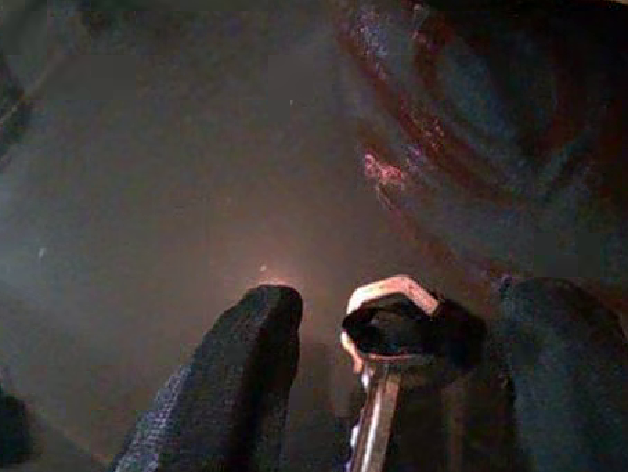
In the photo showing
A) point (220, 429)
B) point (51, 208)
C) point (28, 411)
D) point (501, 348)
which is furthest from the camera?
point (51, 208)

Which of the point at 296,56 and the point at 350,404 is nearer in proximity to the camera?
the point at 350,404

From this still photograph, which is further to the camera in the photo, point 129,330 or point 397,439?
point 129,330

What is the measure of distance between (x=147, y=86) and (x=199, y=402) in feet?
0.485

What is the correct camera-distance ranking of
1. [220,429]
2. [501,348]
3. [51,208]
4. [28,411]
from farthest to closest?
1. [51,208]
2. [28,411]
3. [501,348]
4. [220,429]

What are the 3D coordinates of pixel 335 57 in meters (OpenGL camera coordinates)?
(0.007, 0.057, -0.180)

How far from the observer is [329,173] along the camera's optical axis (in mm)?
159

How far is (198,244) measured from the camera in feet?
0.520

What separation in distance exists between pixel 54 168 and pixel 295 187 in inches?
3.19

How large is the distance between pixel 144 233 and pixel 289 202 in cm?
4.3

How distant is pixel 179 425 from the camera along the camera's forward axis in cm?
6.7

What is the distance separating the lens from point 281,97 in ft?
0.583

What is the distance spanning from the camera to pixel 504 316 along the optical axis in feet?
0.308

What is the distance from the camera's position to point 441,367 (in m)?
0.121

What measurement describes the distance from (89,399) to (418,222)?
0.311ft

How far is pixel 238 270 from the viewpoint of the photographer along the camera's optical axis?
0.151 meters

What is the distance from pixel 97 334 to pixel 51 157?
0.067 meters

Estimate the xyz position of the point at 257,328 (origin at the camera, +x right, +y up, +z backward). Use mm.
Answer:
(-8, -14, -84)

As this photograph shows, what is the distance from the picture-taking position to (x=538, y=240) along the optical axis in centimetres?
13.5

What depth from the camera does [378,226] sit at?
5.78 inches

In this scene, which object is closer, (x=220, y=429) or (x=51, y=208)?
(x=220, y=429)

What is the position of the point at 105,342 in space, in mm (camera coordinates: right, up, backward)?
(-54, -28, -151)

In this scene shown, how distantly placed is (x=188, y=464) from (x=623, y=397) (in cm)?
5.1
